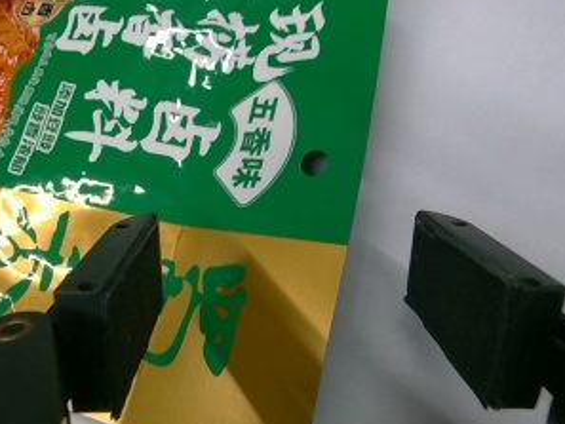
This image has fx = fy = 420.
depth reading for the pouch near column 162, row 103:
136 millimeters.
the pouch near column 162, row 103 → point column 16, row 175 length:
56 millimeters.
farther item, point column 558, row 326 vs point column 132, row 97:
Point column 132, row 97.
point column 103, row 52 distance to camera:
144 millimeters.
